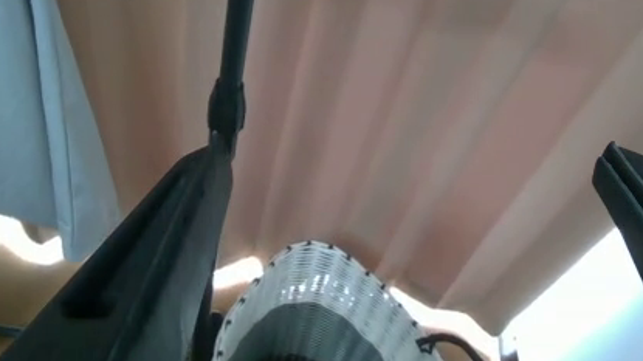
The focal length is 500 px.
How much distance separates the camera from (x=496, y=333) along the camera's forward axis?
1156mm

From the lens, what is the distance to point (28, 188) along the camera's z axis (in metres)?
0.722

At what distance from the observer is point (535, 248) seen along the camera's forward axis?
100.6 centimetres

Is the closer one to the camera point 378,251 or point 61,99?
point 61,99

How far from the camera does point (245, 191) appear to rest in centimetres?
98.5

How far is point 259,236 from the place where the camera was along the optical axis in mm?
1082

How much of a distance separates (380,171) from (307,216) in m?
0.196

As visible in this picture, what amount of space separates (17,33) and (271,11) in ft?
0.974

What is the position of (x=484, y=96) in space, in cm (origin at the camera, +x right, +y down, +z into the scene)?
(25.4, -12.9, 75.9)

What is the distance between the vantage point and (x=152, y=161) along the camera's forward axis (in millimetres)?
959

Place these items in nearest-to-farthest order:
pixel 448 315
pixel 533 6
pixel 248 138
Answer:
pixel 533 6 < pixel 248 138 < pixel 448 315

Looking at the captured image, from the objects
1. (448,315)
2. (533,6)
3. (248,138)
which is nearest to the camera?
(533,6)

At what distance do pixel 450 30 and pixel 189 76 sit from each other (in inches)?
15.73

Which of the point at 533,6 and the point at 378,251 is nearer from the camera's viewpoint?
the point at 533,6

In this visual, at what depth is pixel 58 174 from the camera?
72.4 cm

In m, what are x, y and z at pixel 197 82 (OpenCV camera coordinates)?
(-0.189, -0.151, 0.811)

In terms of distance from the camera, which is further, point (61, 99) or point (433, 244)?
point (433, 244)

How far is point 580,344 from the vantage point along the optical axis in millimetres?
941

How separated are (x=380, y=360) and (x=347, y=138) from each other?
380 millimetres

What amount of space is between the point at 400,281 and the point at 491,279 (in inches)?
8.17

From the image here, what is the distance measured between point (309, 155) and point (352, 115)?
12.2 centimetres

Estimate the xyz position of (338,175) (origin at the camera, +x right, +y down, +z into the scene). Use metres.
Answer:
(0.035, -0.007, 0.925)

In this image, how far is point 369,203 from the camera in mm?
971
